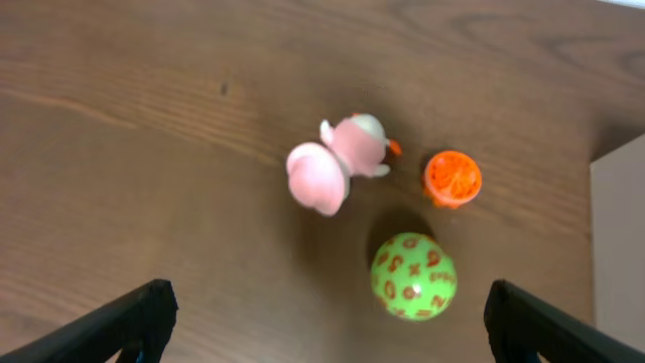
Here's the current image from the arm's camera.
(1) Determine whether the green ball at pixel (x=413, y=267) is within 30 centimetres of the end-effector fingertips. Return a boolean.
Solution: true
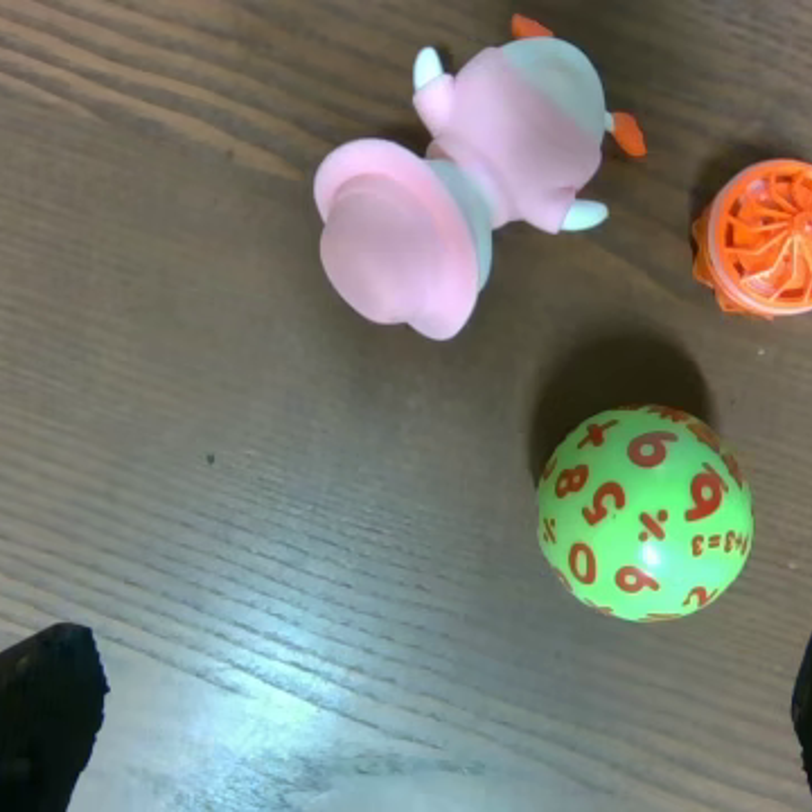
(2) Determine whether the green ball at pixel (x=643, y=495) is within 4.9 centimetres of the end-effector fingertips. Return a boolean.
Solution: false
